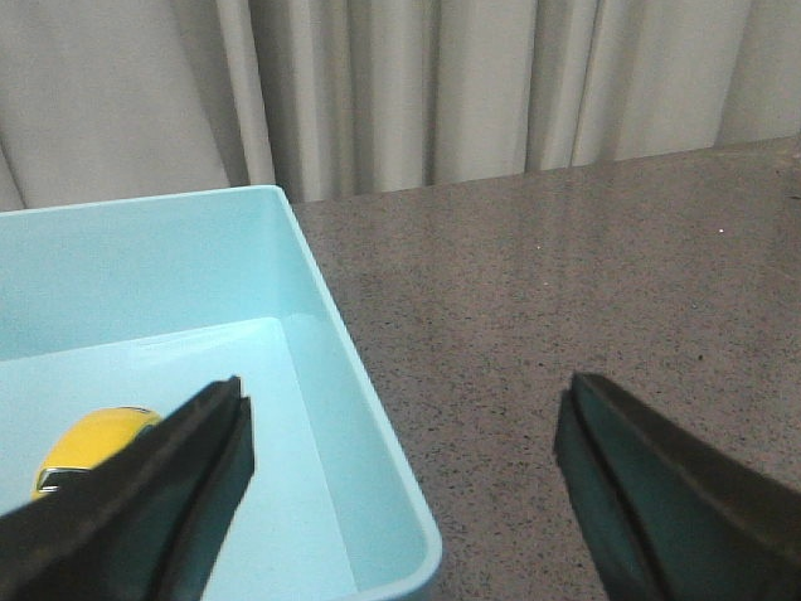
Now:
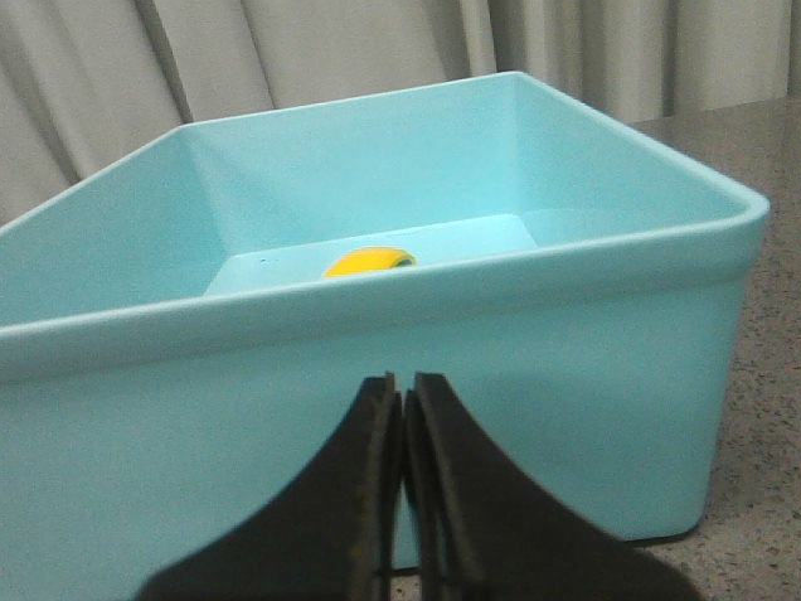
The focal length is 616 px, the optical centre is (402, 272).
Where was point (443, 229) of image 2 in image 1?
[202, 336]
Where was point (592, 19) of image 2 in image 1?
[361, 88]
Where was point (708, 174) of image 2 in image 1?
[405, 475]
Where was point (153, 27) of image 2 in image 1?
out of view
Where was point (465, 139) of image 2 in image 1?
[224, 247]
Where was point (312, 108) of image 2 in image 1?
[43, 215]
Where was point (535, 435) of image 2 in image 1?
out of view
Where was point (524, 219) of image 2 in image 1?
[285, 330]
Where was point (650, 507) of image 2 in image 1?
out of view
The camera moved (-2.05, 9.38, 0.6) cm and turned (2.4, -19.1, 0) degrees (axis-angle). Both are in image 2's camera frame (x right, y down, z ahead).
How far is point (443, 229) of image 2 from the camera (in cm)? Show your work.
Same point in image 1: (202, 336)
Lens distortion: small
Without the rotation = (202, 336) rotated by (-2.4, 19.1, 0) degrees = (414, 359)
Parallax in y = 359 - 229 = 130 px
Pixels from centre = 359 - 272 = 87 px
Depth = (focal length * move down - pixels from centre * move ahead) / parallax = (616 * 9.38 - 87 * 0.6) / 130 = (5778.08 - 52.2) / 130 = 5725.88 / 130 = 44.0 cm
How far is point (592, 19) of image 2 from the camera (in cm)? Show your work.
Same point in image 1: (361, 88)
Lens distortion: small
Without the rotation = (361, 88) rotated by (-2.4, 19.1, 0) degrees = (570, 110)
Parallax in y = 110 - 19 = 91 px
Pixels from centre = 110 - 272 = -162 px
Depth = (focal length * move down - pixels from centre * move ahead) / parallax = (616 * 9.38 - (-162) * 0.6) / 91 = (5778.08 - (-97.2)) / 91 = 5875.28 / 91 = 64.6 cm
